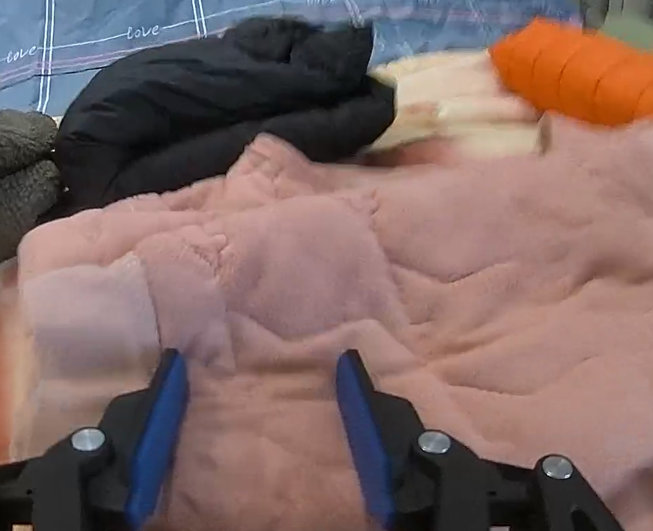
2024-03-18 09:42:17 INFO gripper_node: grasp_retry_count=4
1. Is the black garment @ 231,103 farther from the camera than the spot at pixel 568,496, or is it the other way around?
The black garment @ 231,103
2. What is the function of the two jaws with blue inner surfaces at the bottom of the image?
Gripping and holding objects.
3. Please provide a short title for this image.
Gripper Over Soft Pink Fabric
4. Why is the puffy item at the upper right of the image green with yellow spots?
It is not; it is plain orange.
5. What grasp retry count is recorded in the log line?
The recorded grasp retry count is 4.
6. The spot at pixel 271,256 is how far from the camera?
13.9 cm
7. How much distance separates the camera from the spot at pixel 454,324?
14.3 cm
8. Relative to the camera, is the spot at pixel 257,295 nearer than the spot at pixel 365,157?
Yes
